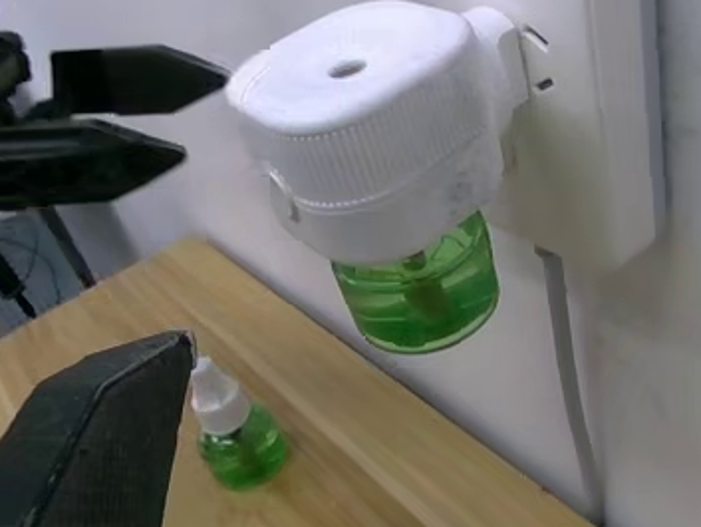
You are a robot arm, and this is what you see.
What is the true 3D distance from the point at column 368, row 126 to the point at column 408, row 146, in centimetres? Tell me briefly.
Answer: Estimated: 1.1 centimetres.
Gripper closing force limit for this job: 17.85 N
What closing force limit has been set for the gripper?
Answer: 17.85 N
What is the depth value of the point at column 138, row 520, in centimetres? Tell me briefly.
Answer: Close to 8.2 centimetres.
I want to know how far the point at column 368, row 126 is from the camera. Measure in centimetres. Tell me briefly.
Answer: Around 16.5 centimetres.
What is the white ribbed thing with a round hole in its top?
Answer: It is a plug-in liquid vaporizer, the kind used for mosquito repellent or air freshener.
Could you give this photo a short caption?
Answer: Robot gripper near a plug-in liquid vaporizer
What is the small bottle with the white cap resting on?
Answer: A wooden surface
